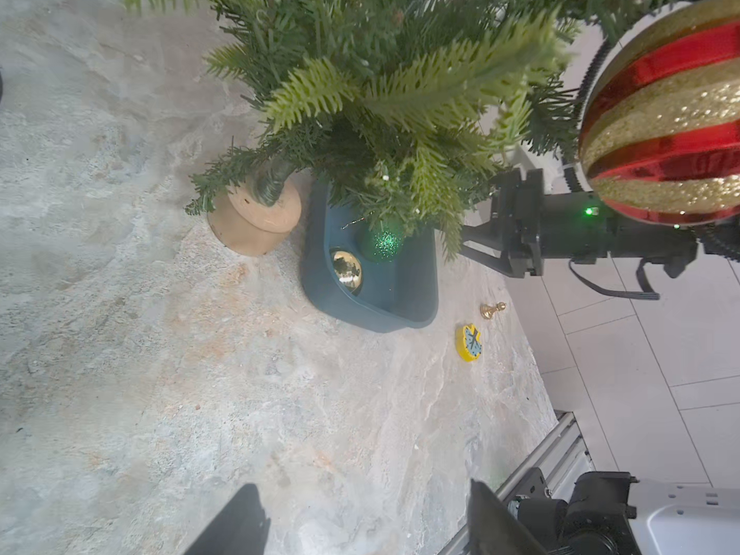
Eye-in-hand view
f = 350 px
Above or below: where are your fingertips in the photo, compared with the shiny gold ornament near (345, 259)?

Below.

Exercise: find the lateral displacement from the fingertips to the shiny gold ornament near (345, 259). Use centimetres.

2.8 centimetres left.

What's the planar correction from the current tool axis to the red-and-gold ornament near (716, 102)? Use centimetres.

13.3 centimetres right, then 8.8 centimetres up.

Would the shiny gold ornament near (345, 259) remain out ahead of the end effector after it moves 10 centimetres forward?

Yes.

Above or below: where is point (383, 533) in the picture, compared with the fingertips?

Below.

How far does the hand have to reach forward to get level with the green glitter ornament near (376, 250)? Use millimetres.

352 millimetres.

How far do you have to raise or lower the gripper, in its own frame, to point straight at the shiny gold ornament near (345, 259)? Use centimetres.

6.2 centimetres down.

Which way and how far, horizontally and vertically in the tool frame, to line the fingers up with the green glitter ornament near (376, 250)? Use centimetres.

0.9 centimetres right, then 6.6 centimetres down.

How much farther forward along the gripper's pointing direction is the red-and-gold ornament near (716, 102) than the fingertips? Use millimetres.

87 millimetres.

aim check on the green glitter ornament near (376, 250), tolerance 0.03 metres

No.

